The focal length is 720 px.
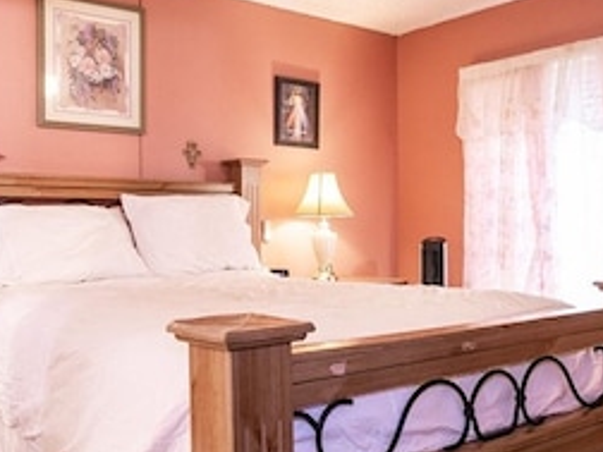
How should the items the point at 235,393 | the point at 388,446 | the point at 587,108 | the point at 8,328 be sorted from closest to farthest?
the point at 235,393, the point at 388,446, the point at 8,328, the point at 587,108

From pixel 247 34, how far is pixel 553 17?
1.75 m

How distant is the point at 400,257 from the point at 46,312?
3260 mm

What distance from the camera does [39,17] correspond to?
343 cm

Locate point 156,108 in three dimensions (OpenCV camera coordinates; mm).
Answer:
(-786, -632, 3838)

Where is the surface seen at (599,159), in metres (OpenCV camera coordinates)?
(1.60, -0.36, 3.93)

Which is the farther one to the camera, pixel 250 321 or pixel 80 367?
pixel 80 367

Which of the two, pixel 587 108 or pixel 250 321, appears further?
pixel 587 108

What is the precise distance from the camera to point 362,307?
2.11 meters

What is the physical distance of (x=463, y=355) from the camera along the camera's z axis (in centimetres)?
165

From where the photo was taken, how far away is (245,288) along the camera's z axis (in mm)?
2661

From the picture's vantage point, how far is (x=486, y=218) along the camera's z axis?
4.40 m

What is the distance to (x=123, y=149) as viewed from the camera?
372cm

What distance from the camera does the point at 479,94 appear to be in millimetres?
4408

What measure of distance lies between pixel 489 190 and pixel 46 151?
2.56 m

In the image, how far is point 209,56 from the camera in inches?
160

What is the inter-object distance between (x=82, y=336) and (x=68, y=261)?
1.17 m

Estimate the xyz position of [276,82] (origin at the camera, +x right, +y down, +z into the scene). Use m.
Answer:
(-0.16, -0.87, 4.37)

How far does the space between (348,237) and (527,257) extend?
3.75ft

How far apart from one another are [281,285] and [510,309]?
3.30 ft

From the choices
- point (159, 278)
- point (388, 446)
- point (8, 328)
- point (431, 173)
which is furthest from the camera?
point (431, 173)

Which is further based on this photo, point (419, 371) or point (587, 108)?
point (587, 108)

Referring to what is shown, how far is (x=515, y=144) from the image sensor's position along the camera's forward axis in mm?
4251
